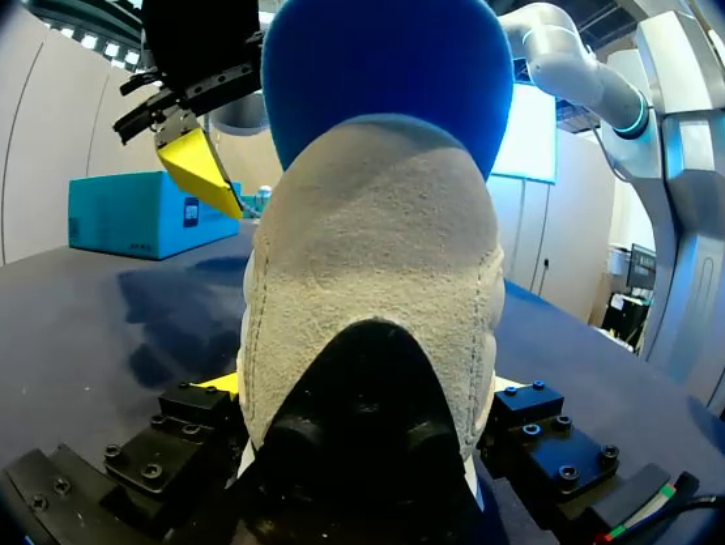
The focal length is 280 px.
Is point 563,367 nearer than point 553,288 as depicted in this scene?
Yes

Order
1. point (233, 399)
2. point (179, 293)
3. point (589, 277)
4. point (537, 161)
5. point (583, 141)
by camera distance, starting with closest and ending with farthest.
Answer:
point (233, 399), point (179, 293), point (537, 161), point (583, 141), point (589, 277)

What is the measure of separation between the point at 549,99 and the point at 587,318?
2120mm

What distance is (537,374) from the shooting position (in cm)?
18.0

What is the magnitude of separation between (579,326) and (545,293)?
7.516 ft

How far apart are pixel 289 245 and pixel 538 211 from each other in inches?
99.15

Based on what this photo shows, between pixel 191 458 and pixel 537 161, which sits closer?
pixel 191 458

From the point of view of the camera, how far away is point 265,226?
0.06m

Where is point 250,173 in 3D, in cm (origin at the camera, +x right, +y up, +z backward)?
(-108.4, 94.9, -238.4)

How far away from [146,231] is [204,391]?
0.41m

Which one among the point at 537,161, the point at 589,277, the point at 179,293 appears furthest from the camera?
the point at 589,277

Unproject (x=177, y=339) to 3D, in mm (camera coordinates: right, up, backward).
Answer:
(-141, -52, -172)

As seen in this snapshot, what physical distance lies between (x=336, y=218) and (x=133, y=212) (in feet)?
1.50

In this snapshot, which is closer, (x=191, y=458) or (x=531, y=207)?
(x=191, y=458)

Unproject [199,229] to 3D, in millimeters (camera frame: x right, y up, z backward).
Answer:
(-325, 84, -476)

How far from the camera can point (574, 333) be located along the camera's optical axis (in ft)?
0.86

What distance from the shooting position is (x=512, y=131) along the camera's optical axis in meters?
1.32

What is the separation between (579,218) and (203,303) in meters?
2.76

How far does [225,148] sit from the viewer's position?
237.4 cm

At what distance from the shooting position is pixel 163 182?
32.7 centimetres

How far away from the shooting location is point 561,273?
80.99 inches

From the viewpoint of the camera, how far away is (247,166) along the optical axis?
237.6 centimetres

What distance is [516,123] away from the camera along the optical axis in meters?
1.29
